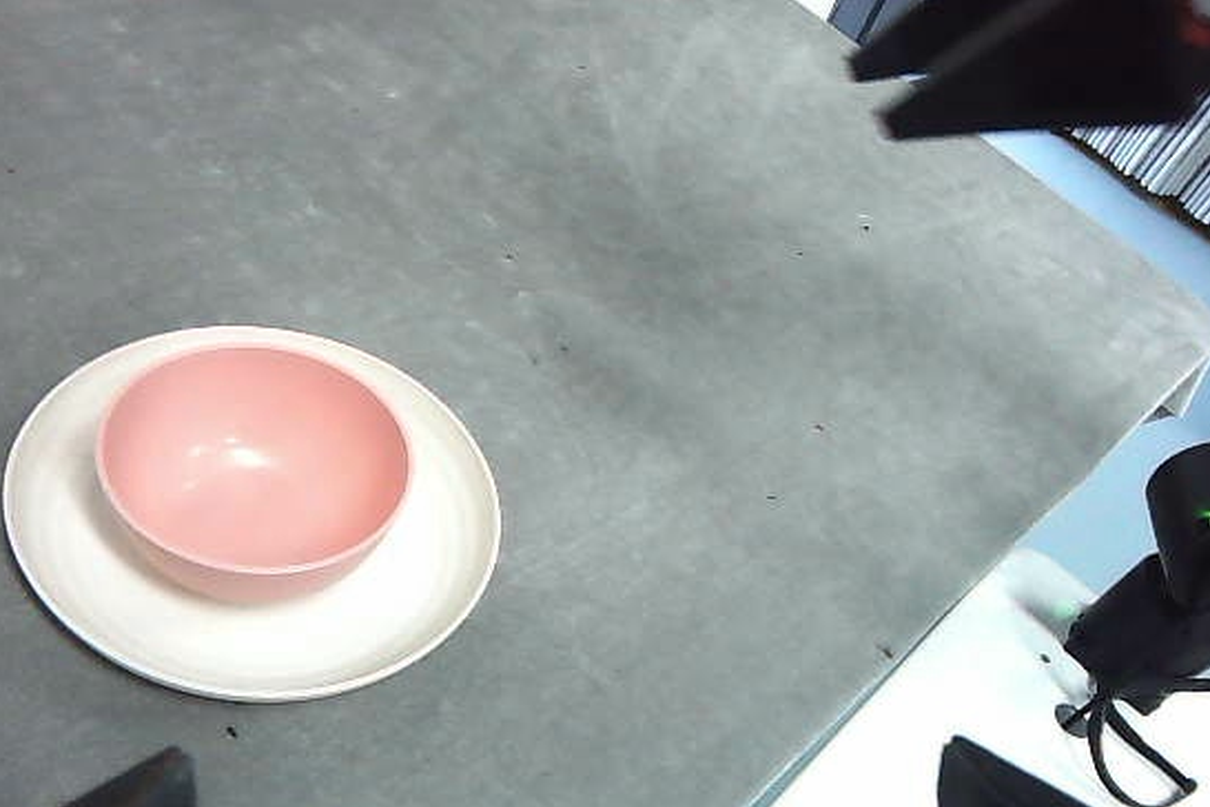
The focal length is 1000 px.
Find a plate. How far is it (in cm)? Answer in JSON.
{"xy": [335, 639], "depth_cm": 42.3}
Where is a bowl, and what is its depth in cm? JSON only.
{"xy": [251, 462], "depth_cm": 46.8}
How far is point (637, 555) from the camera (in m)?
0.51
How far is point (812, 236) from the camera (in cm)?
76.7
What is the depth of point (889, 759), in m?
0.48
